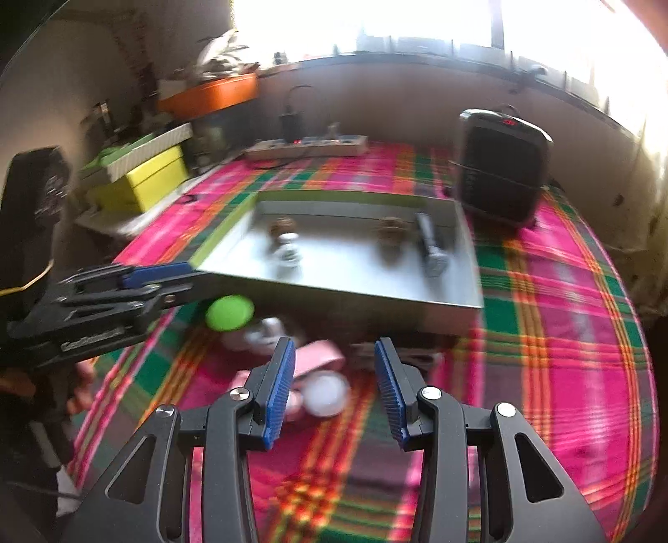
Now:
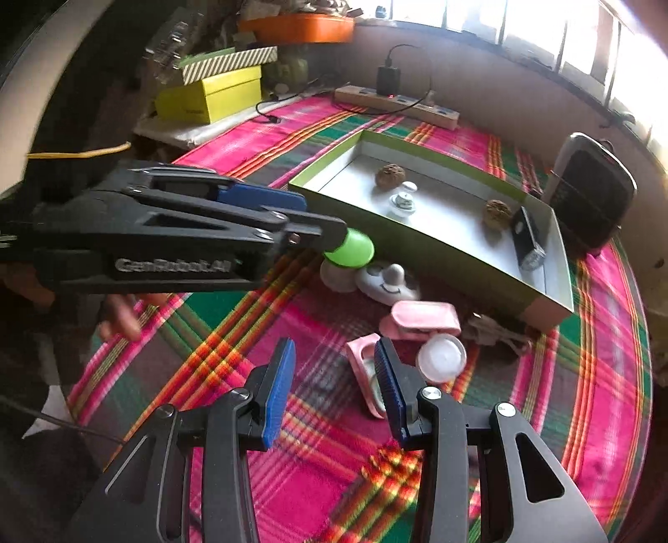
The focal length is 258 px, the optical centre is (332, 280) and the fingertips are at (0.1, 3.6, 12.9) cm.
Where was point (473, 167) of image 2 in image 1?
[368, 191]
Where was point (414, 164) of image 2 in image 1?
[310, 208]
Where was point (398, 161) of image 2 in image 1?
[295, 209]
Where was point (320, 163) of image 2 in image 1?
[215, 237]
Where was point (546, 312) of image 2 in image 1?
[449, 318]
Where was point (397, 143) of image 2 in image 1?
[289, 194]
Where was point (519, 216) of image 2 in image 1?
[416, 224]
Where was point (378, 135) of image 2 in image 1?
[273, 191]
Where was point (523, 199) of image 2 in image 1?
[424, 204]
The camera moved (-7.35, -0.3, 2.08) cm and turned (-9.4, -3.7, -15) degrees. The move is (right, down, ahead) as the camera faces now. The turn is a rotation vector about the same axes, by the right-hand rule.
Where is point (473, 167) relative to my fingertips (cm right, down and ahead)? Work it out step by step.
In image 1: (368, 191)
Lens distortion: too large to triangulate
Depth ≈ 22.6 cm
Right of the camera ≈ 15.1 cm
Down from the camera ≈ -12.1 cm
Offset = (right, down, depth) - fingertips = (15.1, -12.1, 22.6) - (0.1, 3.6, 12.9) = (15.0, -15.7, 9.7) cm
If I closed now, would that point be between the fingertips? no
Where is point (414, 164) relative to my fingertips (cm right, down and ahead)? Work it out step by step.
In image 1: (310, 208)
Lens distortion: too large to triangulate
Depth ≈ 26.2 cm
Right of the camera ≈ 9.4 cm
Down from the camera ≈ -13.2 cm
Offset = (right, down, depth) - fingertips = (9.4, -13.2, 26.2) - (0.1, 3.6, 12.9) = (9.3, -16.8, 13.3) cm
If I closed now, would that point be between the fingertips? no
